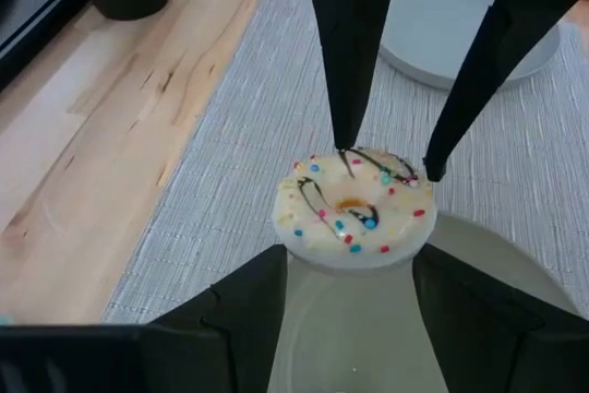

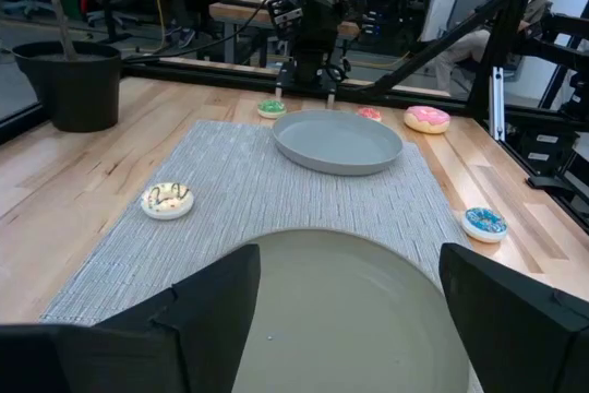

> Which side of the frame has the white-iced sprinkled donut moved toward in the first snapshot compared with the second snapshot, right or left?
Right
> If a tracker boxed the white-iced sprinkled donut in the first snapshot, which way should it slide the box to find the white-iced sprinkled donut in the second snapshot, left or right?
Left
